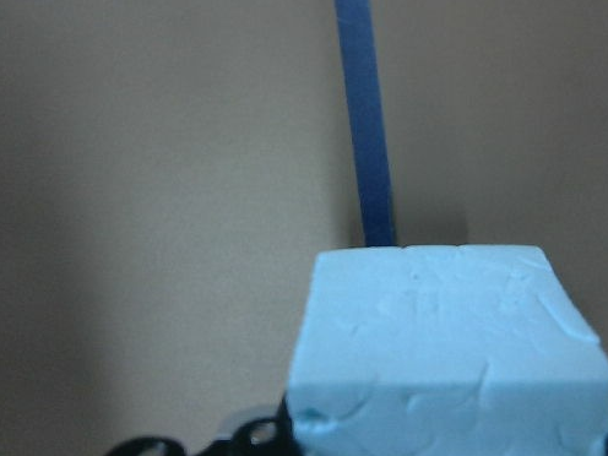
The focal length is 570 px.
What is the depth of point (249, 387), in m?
0.186
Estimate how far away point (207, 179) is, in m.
0.175
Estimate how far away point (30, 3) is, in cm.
16.8
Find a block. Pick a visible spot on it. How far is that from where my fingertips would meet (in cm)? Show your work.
Where the fingertips would meet: pixel (431, 369), depth ≈ 16.0 cm
Block: pixel (438, 351), depth ≈ 11.0 cm
Forward = object depth - fingertip depth = 11.0 - 16.0 = -5.0 cm
Right of the fingertips ≈ -0.2 cm
Down from the fingertips ≈ -2.2 cm
Straight-line distance = √(forward² + right² + down²) = √((-5.0)² + (-0.2)² + (-2.2)²) = 5.5 cm
